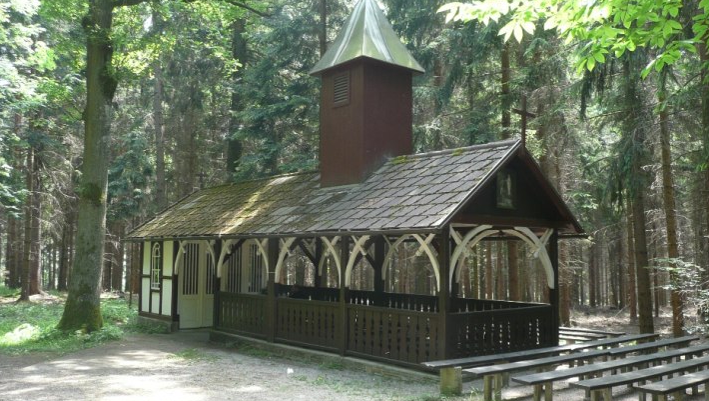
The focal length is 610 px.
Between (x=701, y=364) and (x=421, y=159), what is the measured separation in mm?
6220

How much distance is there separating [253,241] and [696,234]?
13645mm

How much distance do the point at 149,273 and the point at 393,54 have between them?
973 cm

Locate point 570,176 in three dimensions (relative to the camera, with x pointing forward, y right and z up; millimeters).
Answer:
(20896, 7448, 826)

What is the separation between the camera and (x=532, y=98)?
16.9 meters

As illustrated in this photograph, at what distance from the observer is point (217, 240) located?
584 inches

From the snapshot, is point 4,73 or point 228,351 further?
point 4,73

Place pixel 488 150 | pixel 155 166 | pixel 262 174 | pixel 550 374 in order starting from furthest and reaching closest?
pixel 155 166
pixel 262 174
pixel 488 150
pixel 550 374

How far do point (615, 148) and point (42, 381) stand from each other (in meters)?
12.5

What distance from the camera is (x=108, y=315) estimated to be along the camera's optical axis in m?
19.0

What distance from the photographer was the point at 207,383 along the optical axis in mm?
9495

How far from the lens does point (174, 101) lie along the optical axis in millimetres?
26382

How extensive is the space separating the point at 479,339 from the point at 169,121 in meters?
21.3

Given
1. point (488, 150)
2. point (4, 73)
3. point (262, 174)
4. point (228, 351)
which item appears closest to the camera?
point (488, 150)

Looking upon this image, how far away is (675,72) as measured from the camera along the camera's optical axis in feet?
58.6

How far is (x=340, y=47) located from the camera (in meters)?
14.2

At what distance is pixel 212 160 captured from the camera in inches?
1124

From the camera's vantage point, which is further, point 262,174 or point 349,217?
point 262,174

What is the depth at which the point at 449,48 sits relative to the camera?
730 inches

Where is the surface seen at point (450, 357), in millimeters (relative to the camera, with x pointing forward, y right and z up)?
(9364, 1487, -2418)

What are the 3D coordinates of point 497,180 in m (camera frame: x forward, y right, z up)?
(10.53, 2.49, 0.35)

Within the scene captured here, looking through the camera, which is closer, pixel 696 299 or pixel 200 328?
pixel 696 299

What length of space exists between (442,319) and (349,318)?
2.39m
